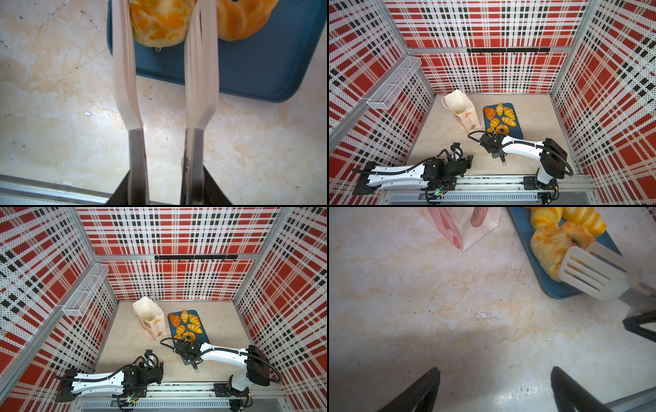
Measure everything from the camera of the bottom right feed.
Question: Is the bun located at (548, 249) at a distance of less than 10 centimeters from the tips of the gripper fingers?
Answer: No.

